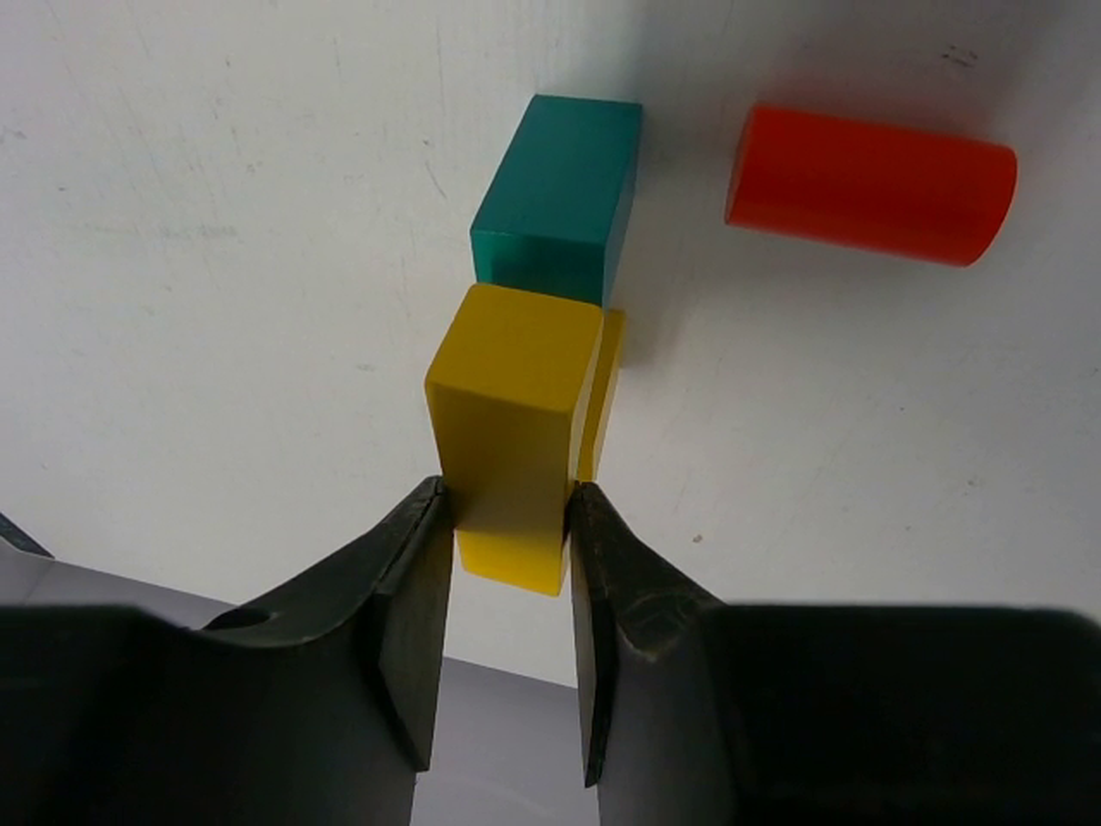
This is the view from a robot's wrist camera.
If you nudge a selection box from the teal cube at (547,231) to the red cylinder at (916,193) on this image using arrow keys, do you press left or right?
Right
Sliding the yellow block at (513,365) straight sideways in the image until it meets the red cylinder at (916,193), which direction would it travel: left or right?
Right
